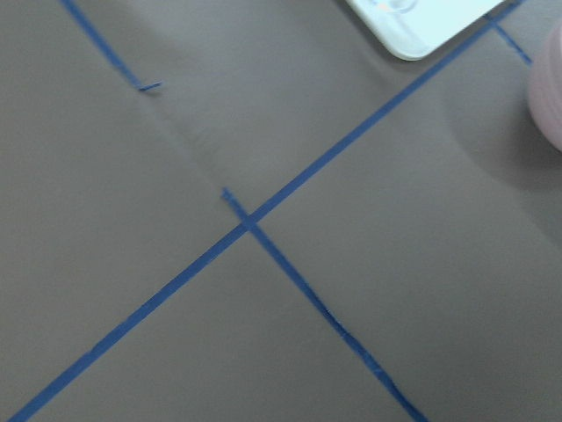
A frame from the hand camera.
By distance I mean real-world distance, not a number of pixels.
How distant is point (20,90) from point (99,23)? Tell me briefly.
Straight line: 10 centimetres.
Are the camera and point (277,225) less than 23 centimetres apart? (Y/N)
N
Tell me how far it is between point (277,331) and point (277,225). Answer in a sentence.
They're about 10 centimetres apart.
